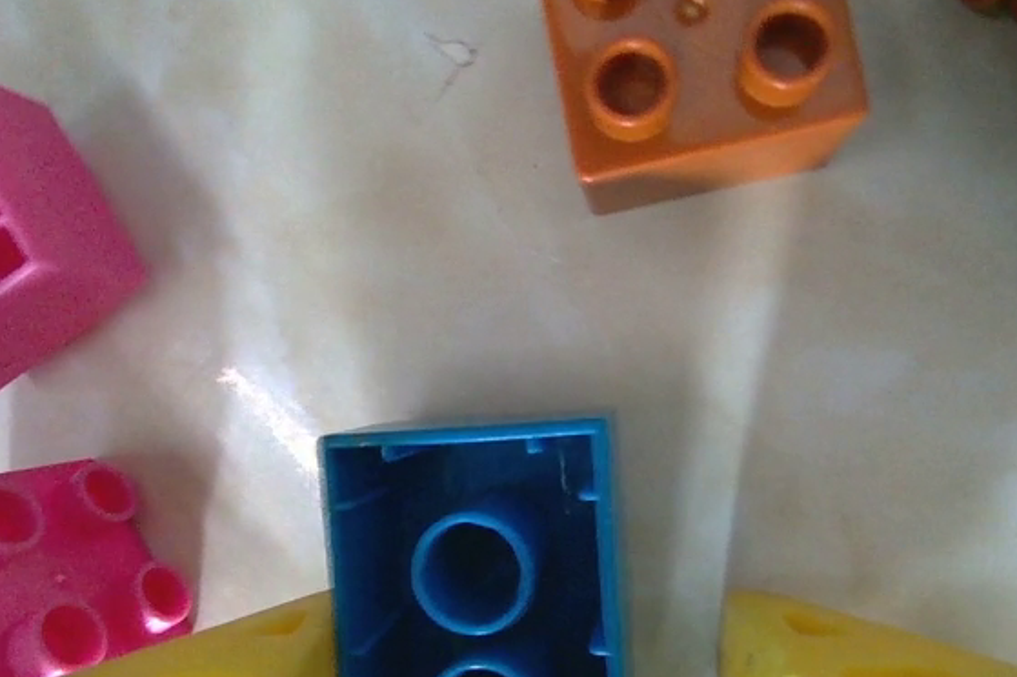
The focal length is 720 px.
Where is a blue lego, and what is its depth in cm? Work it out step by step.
Location: (475, 548)
Opposite edges: (337, 617), (622, 599)
Span in the image = sqrt((622 - 337)^2 + (617 - 599)^2) = 286 px
Physical span ≈ 3.3 cm
Depth = focal length * physical span / span in the image = 720 * 3.3 / 286 = 8.3 cm
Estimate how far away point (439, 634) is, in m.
0.092
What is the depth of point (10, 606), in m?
0.081
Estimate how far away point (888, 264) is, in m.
0.091
